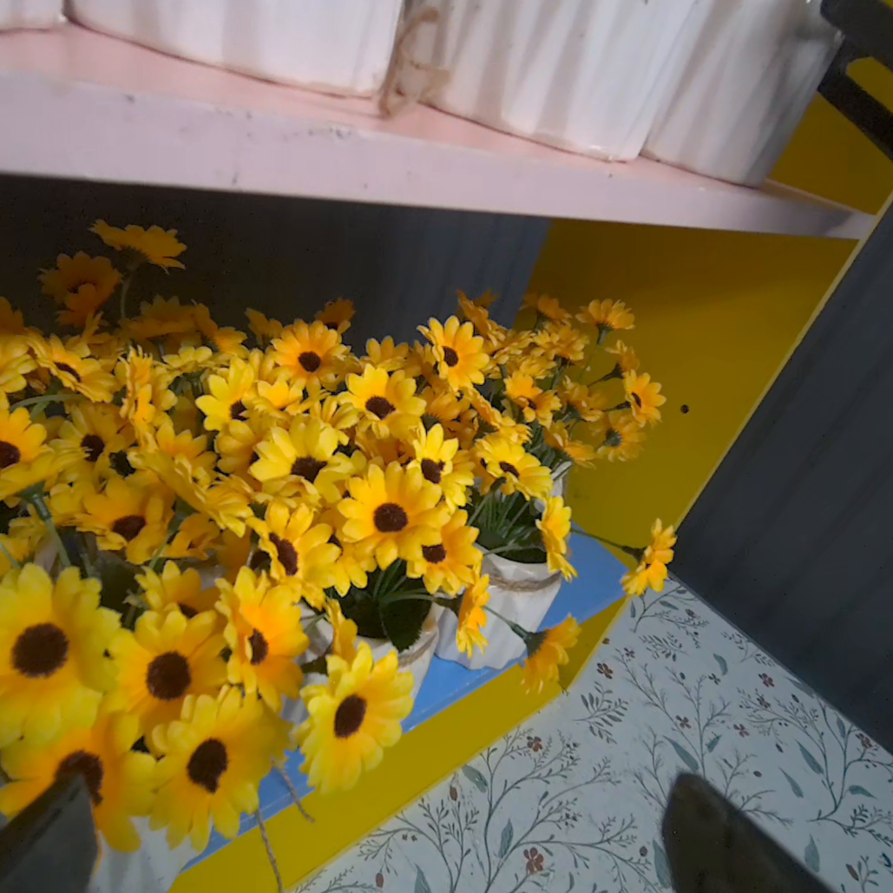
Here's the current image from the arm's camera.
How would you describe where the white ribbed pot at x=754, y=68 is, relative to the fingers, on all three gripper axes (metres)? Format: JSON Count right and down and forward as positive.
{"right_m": 0.136, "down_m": -0.114, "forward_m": 0.185}
